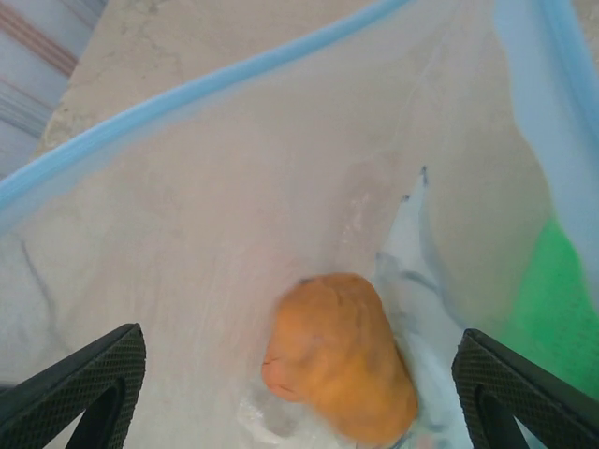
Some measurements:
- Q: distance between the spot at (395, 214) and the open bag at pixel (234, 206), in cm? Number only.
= 16.5
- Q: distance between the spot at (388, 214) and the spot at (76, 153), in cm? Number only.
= 40.5
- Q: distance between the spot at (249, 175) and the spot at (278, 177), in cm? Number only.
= 3.3
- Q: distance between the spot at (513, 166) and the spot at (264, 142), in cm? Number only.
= 24.0
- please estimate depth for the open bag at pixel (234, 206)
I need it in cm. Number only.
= 38.9
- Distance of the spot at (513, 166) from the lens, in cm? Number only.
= 31.8
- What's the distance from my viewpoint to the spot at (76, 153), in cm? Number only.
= 47.6
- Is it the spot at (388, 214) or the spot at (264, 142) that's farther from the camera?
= spot at (264, 142)
